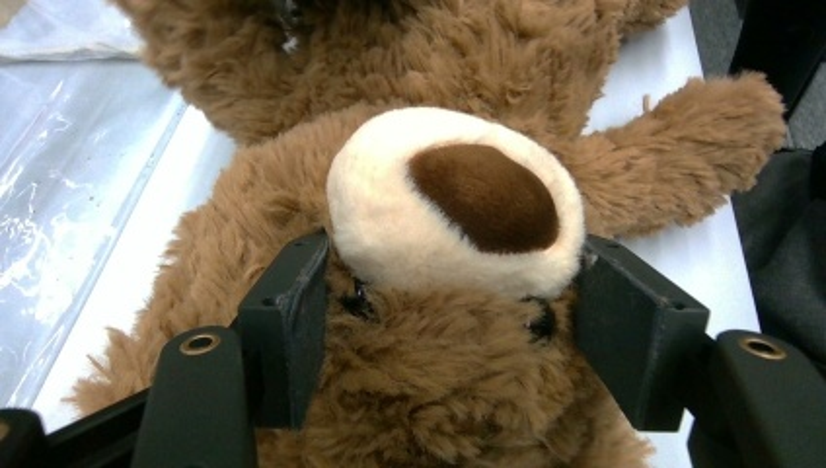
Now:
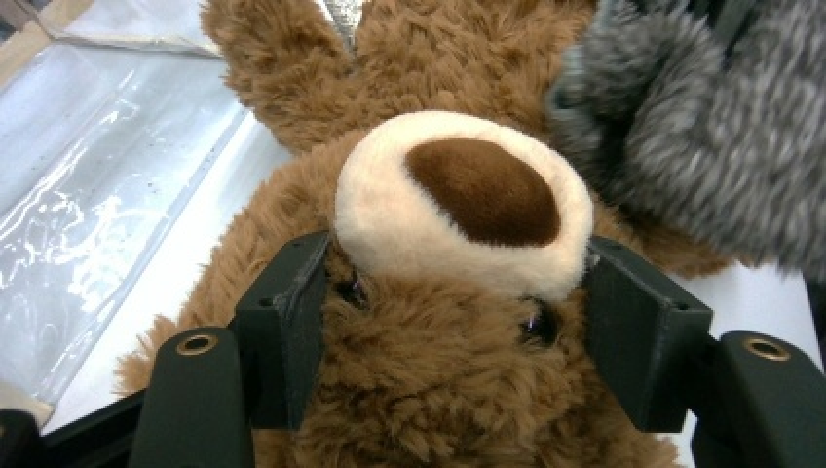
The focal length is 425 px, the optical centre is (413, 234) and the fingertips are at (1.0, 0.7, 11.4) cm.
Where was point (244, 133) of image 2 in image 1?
[183, 133]
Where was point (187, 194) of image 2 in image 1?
[131, 203]
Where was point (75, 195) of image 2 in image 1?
[14, 217]
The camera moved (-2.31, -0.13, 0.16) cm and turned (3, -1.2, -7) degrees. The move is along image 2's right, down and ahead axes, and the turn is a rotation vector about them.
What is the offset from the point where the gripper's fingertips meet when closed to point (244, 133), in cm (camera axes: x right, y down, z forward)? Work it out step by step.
Same point in image 1: (183, 133)
Lens distortion: small
Corrected for the turn = (183, 133) rotated by (-3, 1.2, 7) degrees = (209, 131)
Shift in x = 209 − 244 = -35 px
Pixels from centre = 209 − 413 = -204 px
Depth = (focal length × move right − pixels from centre × move ahead) / shift = (425 × (-2.31) − (-204) × 0.16) / (-35) = (-981.75 − (-32.64)) / (-35) = -949.11 / (-35) = 27.1 cm
Right of the camera = (x − centre x) × depth / focal length = (244 − 413) × 27.1 / 425 = -10.8 cm
Down from the camera = (y − centre y) × depth / focal length = (133 − 234) × 27.1 / 425 = -6.4 cm
From the fingertips = (right, down, depth) − fingertips = (-10.8, -6.4, 27.1) − (1.0, 0.7, 11.4) = (-11.8, -7.1, 15.7) cm
If I closed now, would that point be between the fingertips? no
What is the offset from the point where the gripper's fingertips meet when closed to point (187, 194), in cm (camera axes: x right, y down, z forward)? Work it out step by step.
Same point in image 1: (131, 203)
Lens distortion: small
Corrected for the turn = (131, 203) rotated by (-3, 1.2, 7) degrees = (149, 193)
Shift in x = 149 − 187 = -38 px
Pixels from centre = 149 − 413 = -264 px
Depth = (focal length × move right − pixels from centre × move ahead) / shift = (425 × (-2.31) − (-264) × 0.16) / (-38) = (-981.75 − (-42.24)) / (-38) = -939.51 / (-38) = 24.7 cm
Right of the camera = (x − centre x) × depth / focal length = (187 − 413) × 24.7 / 425 = -13.1 cm
Down from the camera = (y − centre y) × depth / focal length = (194 − 234) × 24.7 / 425 = -2.3 cm
From the fingertips = (right, down, depth) − fingertips = (-13.1, -2.3, 24.7) − (1.0, 0.7, 11.4) = (-14.1, -3.0, 13.3) cm
If I closed now, would that point be between the fingertips? no
